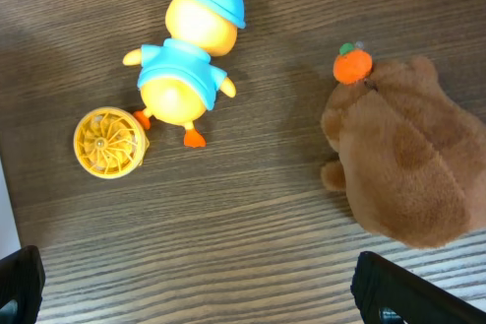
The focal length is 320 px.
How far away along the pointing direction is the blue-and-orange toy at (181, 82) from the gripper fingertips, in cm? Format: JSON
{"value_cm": 12.5}
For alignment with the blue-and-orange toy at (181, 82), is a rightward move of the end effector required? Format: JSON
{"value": false}
